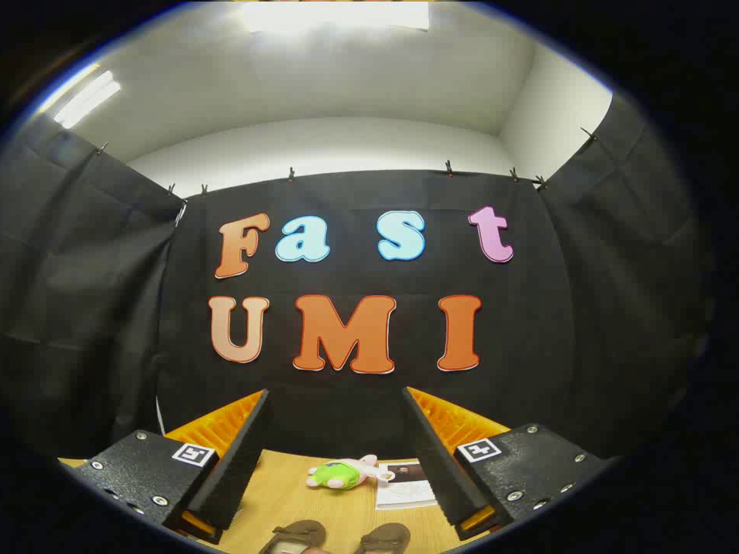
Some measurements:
When the spot at pixel (540, 253) and the spot at pixel (392, 387) are compared by distance to the camera, the closer is the spot at pixel (392, 387).
A straight line from the spot at pixel (185, 207) to the spot at pixel (226, 176) would be 670 millimeters long.
The range from the camera to the spot at pixel (226, 176) is 1586 millimeters.
The depth of the spot at pixel (390, 177) is 1078 millimeters.
The range from the camera to the spot at pixel (185, 207) is 1092 millimeters.
The depth of the spot at pixel (447, 163) is 1095 millimeters.
The z-distance from the camera to the spot at pixel (236, 323) is 848 millimeters.
Measured point to point, the spot at pixel (447, 163) and the spot at pixel (236, 323) are 1260 millimeters apart.
